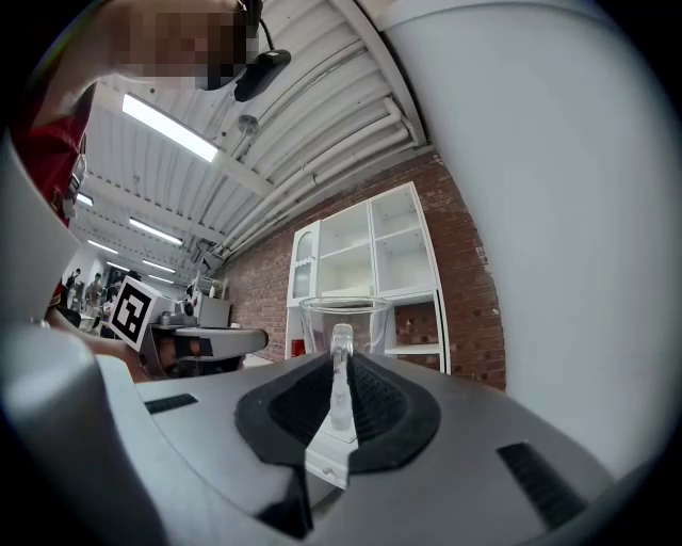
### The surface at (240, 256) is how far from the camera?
121.4 inches

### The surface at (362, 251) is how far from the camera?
39.6 inches

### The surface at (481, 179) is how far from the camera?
21.9 inches

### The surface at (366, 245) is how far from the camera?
37.2 inches

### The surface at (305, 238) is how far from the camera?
50.1 inches

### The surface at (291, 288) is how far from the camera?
46.6 inches

